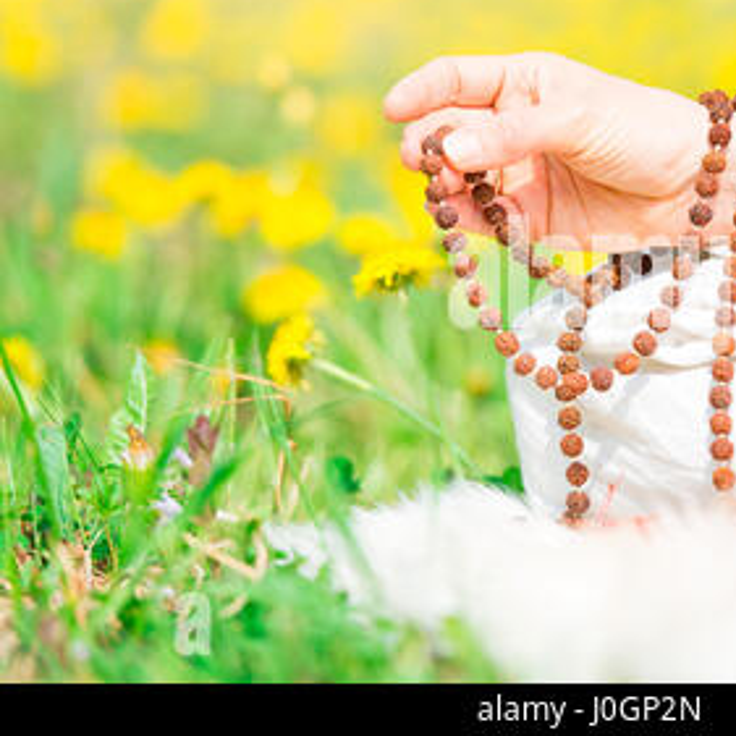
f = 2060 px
How long is the yellow dandelion flower at (x=396, y=271) (inches)?
Answer: 1.5 inches
